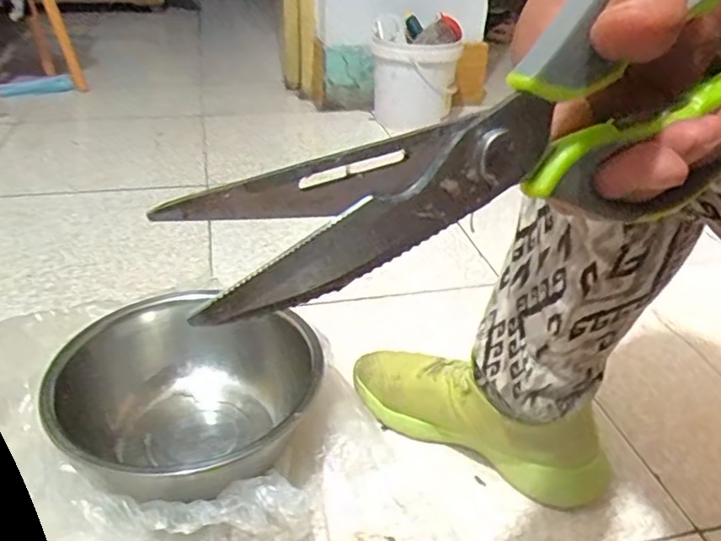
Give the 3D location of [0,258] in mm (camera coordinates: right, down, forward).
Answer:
(-508, -17, 867)

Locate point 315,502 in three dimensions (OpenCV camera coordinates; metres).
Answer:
(-0.039, 0.203, 0.537)

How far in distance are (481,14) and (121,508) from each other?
133.3 centimetres

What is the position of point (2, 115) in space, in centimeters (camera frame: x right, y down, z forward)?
(-79.3, -34.3, 136.1)

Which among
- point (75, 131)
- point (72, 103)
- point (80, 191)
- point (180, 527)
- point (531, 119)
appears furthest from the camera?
point (72, 103)

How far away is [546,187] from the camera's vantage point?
0.185 metres

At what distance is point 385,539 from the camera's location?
1.706ft

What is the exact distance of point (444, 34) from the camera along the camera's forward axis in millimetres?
1318

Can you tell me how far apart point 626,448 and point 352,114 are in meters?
1.088

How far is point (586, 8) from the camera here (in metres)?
0.168

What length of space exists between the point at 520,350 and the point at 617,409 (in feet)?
0.803

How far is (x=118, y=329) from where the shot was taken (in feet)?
2.022

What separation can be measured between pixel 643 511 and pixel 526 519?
11.1cm

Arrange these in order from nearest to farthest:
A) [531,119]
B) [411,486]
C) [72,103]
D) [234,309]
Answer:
[234,309]
[531,119]
[411,486]
[72,103]

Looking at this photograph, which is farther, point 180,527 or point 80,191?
point 80,191

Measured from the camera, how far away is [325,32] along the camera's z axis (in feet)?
4.561

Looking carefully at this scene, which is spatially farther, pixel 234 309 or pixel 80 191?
pixel 80 191

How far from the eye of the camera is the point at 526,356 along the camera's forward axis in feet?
1.622

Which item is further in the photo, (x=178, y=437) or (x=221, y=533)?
(x=178, y=437)

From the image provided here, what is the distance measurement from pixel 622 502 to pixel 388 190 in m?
0.521

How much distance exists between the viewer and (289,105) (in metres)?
1.435

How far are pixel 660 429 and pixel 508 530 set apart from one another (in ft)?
0.745

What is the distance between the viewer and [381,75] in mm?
1359
